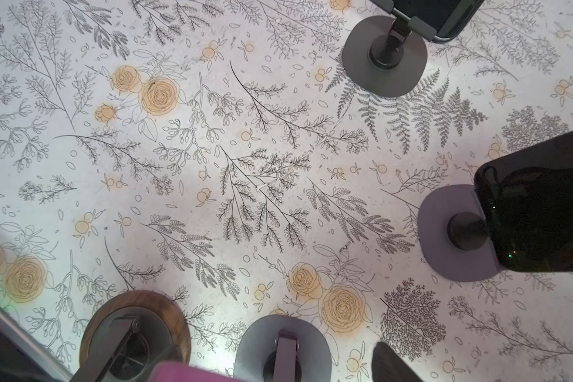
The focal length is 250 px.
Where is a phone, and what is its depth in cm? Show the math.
Pixel: (557, 193)
Opposite edges: (555, 137), (556, 271)
Size in pixels = √((556 - 555)² + (271 - 137)²) = 134 px
Physical size ≈ 7.4 cm
Depth = focal length × physical size / size in pixels = 250 × 7.4 / 134 = 13.8 cm
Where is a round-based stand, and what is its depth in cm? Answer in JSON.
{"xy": [394, 82], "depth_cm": 25.2}
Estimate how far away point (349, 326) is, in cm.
22.0
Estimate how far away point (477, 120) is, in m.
0.246
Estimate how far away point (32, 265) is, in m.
0.231
